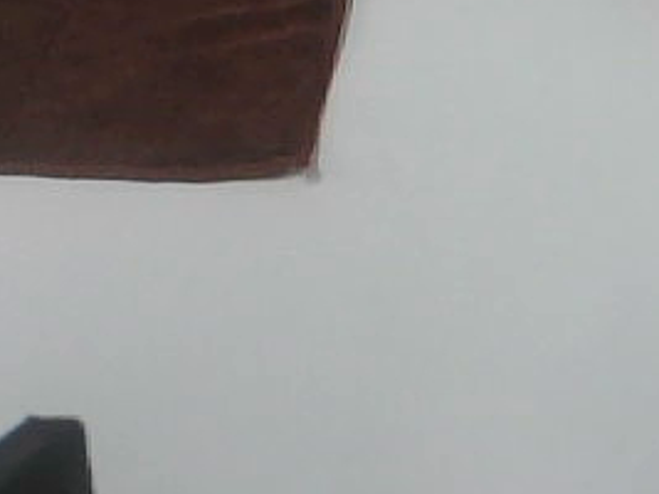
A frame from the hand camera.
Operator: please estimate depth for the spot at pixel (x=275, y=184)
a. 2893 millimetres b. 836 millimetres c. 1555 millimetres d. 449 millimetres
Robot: d
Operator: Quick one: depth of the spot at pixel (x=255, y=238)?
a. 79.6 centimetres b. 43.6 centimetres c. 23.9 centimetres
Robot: b
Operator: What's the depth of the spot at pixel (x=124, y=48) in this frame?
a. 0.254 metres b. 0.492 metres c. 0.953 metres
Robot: b
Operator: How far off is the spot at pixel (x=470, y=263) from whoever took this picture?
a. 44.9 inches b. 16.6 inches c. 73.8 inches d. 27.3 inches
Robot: b
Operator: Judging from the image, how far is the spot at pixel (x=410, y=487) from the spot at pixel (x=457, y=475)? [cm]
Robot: 1.5 centimetres.
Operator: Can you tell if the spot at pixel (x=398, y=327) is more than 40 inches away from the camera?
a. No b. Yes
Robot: a
